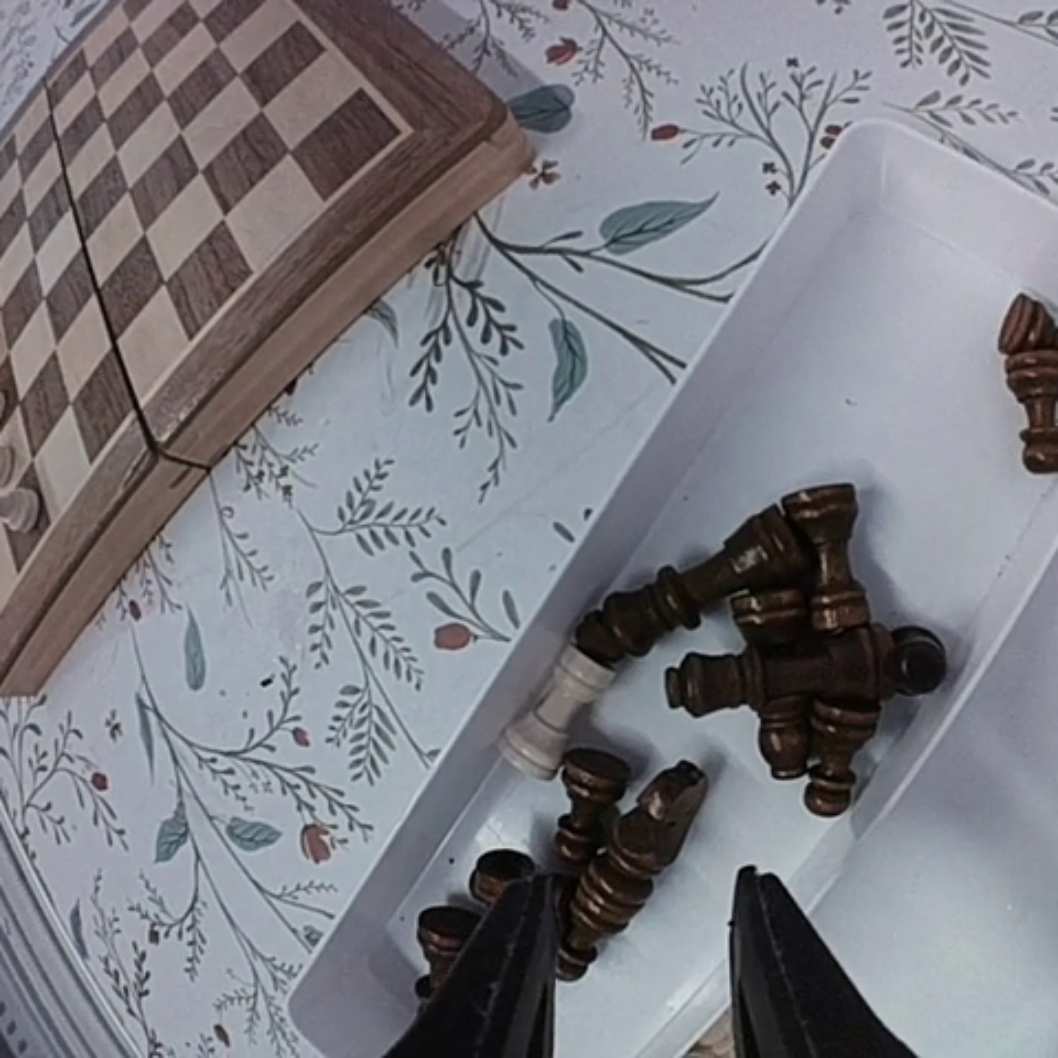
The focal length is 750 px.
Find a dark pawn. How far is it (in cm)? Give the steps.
Location: (765, 556)
Endpoints: (577, 646), (796, 537)
Apparent size = sqrt((796 - 577)^2 + (646 - 537)^2) = 245 px
Actual size ≈ 5.5 cm
Depth = focal length * actual size / apparent size = 750 * 5.5 / 245 = 16.8 cm
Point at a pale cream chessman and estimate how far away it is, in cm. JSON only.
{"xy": [534, 739], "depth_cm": 16.7}
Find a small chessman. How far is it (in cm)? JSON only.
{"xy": [1039, 351], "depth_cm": 15.1}
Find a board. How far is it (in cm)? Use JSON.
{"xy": [225, 170], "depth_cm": 20.6}
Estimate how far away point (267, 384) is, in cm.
20.8
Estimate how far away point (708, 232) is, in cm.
18.8
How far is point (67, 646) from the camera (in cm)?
23.0
